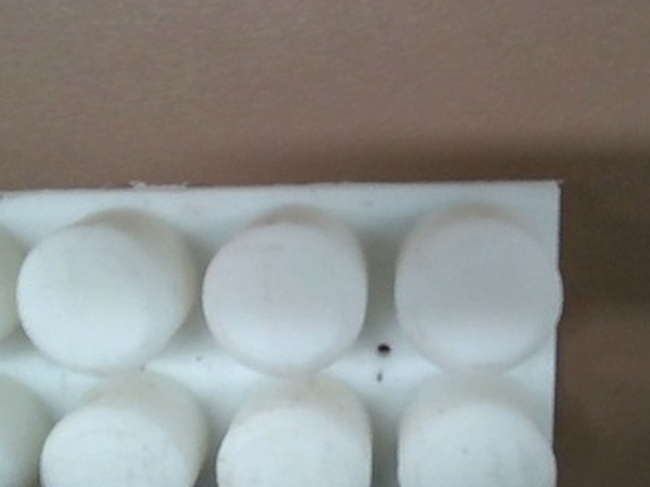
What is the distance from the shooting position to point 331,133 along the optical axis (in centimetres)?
14.3

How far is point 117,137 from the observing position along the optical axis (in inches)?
5.85

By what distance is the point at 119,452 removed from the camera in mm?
127

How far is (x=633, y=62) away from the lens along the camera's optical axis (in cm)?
13.3

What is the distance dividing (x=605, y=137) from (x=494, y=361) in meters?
0.048

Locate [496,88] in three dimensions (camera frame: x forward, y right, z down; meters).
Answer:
(0.137, 0.031, -0.028)

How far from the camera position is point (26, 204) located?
0.132 meters

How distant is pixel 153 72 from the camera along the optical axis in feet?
0.475

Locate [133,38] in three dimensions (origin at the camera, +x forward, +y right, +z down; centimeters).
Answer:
(14.4, -3.6, -3.8)

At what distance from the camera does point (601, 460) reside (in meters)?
0.149

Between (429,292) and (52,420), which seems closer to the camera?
(429,292)

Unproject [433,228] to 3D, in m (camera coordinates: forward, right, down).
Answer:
(0.117, 0.017, -0.002)

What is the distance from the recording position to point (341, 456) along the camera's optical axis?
0.408ft

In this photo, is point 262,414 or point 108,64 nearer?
point 262,414

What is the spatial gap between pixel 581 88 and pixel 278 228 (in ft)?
0.201

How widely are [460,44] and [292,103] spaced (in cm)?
3.2

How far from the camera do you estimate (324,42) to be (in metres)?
0.139

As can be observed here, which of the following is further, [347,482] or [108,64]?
[108,64]

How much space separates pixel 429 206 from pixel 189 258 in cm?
4.1
